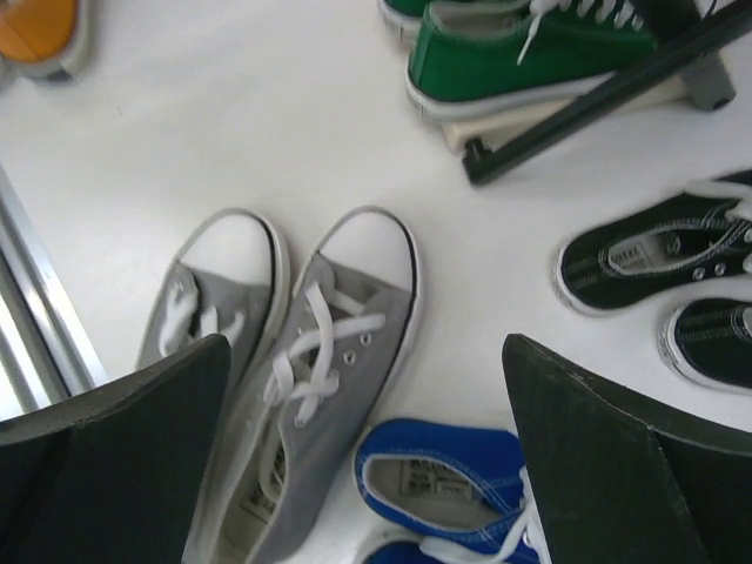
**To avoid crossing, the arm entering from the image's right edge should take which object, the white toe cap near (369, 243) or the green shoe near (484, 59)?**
The green shoe.

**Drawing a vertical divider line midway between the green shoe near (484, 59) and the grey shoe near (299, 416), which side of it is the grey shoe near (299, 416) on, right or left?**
Left.

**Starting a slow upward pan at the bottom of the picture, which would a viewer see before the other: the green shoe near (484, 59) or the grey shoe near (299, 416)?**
The grey shoe.

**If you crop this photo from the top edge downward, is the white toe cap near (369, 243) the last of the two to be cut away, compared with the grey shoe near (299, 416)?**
No.

